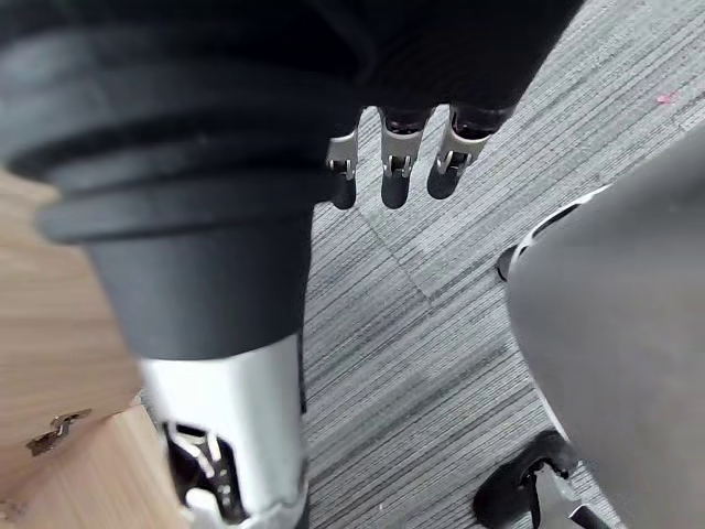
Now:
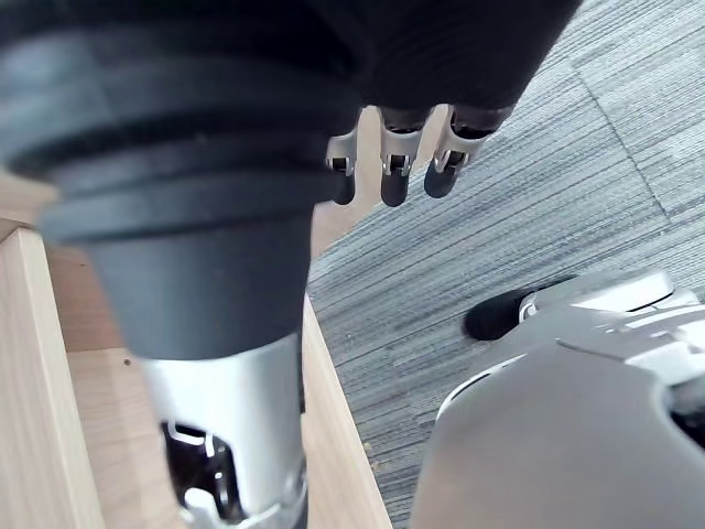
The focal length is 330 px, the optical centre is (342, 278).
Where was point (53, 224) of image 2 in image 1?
on the gripper
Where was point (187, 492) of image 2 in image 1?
on the gripper
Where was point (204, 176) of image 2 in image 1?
on the gripper
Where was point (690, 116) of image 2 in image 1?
[430, 214]
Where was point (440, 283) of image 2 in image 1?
hidden
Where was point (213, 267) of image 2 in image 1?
on the gripper
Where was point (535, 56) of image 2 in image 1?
on the gripper
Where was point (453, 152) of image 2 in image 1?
on the gripper
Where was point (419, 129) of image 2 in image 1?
on the gripper
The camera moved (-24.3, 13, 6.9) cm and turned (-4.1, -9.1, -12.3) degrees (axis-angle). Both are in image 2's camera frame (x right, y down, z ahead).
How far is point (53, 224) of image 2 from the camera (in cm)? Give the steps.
In image 1: it moves with the camera, so can't triangulate
Estimated depth ≈ 4.4 cm
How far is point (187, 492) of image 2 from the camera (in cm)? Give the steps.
In image 1: it moves with the camera, so can't triangulate
Estimated depth ≈ 5.3 cm
